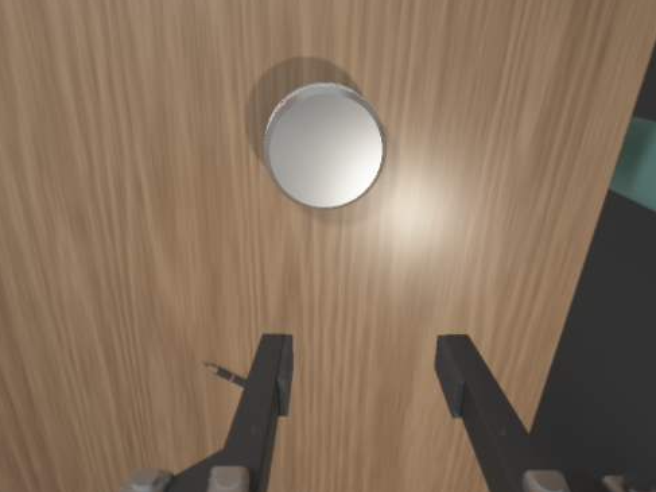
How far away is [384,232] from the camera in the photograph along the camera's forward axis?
0.394 m

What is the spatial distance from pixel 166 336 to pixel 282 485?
0.224 meters

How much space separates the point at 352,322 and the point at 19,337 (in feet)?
0.966

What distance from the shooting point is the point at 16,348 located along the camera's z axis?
1.346 ft

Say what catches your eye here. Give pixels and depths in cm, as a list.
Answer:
- can (325, 146): 32.6 cm
- pencil (226, 375): 43.1 cm

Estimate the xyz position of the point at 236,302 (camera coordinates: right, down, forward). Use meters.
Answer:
(-0.080, 0.050, 0.409)

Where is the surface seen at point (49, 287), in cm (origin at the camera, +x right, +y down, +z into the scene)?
(-23.4, 3.5, 38.9)

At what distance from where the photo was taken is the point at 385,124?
0.359 metres

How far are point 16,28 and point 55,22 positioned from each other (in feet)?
0.086

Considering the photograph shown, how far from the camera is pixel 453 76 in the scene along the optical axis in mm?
349

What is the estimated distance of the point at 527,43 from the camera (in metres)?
0.345

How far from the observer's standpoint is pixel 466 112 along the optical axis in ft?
1.183

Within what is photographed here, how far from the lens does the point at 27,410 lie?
0.438 meters

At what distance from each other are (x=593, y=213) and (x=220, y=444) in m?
0.409

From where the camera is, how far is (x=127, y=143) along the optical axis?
349mm
